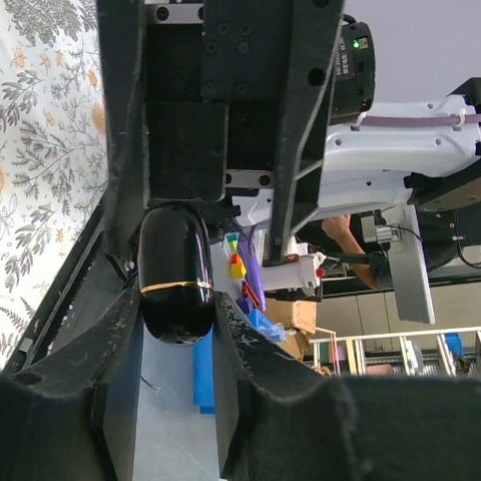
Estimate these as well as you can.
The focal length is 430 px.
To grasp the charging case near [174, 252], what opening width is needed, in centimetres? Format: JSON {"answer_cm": 2.1}
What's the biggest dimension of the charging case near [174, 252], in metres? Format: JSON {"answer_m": 0.041}
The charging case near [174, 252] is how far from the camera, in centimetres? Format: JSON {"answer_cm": 12.4}
